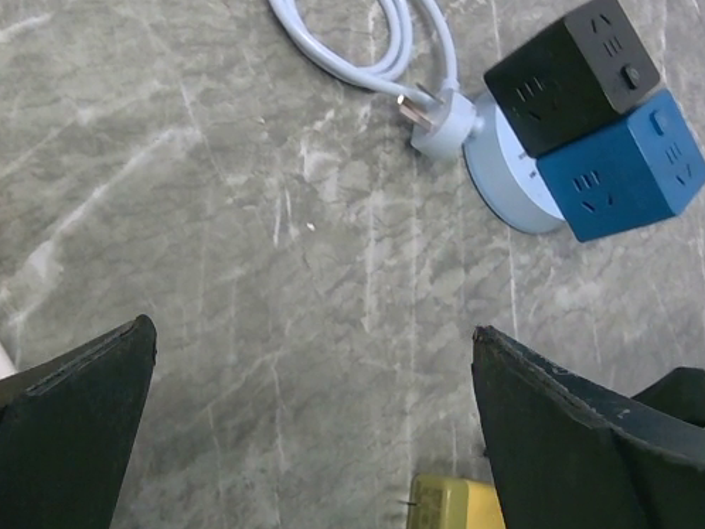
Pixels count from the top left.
From the viewpoint of this photo, the point at (104, 359) is 4.5 inches away.
Between the point at (12, 270) and the point at (671, 505), the more distant from the lens is the point at (12, 270).
Of the point at (358, 293) and the point at (57, 27), the more remote from the camera is the point at (358, 293).
Measured from the camera, the point at (293, 191) is 10.9 inches away.
The camera is separated from the point at (633, 454) by 2.8 inches.
Taking depth into account, the point at (633, 454) and the point at (358, 293) are 8.4 inches apart.
